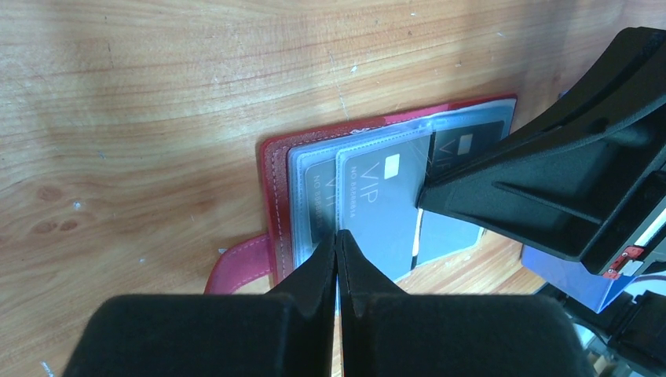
Input: To grab the grey-blue credit card marked VIP at (x=380, y=166), do I steer left or right?
Output: Should be right.
